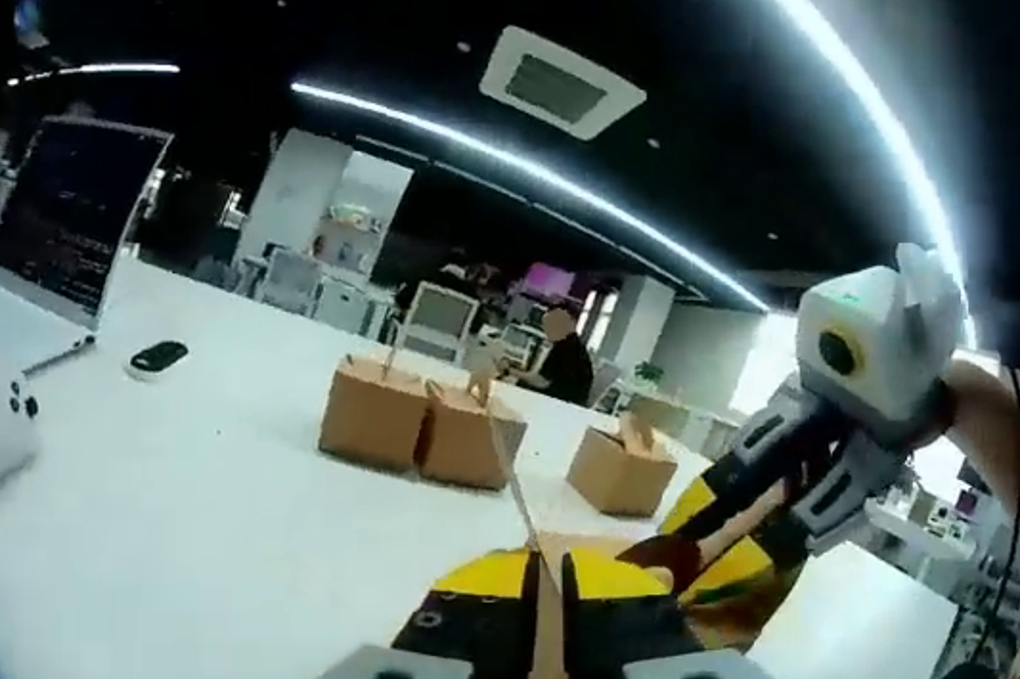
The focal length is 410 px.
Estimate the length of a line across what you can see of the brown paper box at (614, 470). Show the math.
Actual size ≈ 12.9 cm
Opposite edges: (576, 453), (663, 493)
Apparent size = sqrt((663 - 576)^2 + (493 - 453)^2) = 96 px
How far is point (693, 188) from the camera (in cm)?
300.6
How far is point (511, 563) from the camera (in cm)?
10.1
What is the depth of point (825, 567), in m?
0.479
